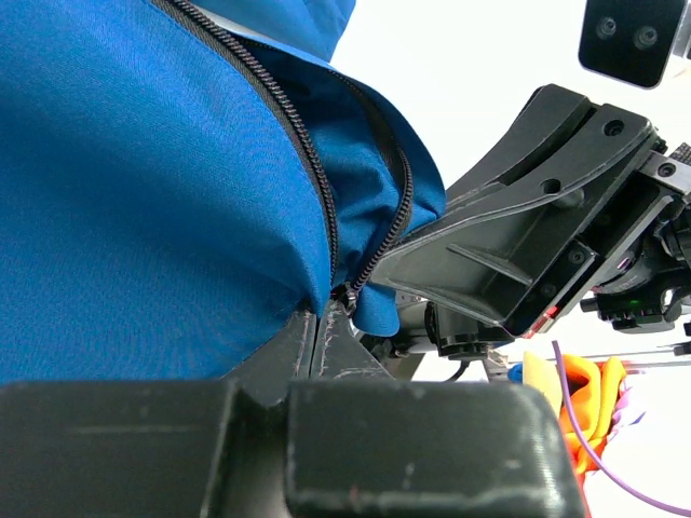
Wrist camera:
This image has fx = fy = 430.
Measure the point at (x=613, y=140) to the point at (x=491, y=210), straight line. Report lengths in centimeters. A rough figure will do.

6 centimeters

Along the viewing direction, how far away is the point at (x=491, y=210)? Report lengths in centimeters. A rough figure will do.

17 centimeters

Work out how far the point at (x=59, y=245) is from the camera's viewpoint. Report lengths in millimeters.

133 millimeters

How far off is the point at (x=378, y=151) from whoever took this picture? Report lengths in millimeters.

158 millimeters

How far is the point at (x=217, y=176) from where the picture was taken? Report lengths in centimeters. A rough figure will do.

12 centimeters

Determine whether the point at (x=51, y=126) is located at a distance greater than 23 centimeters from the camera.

no

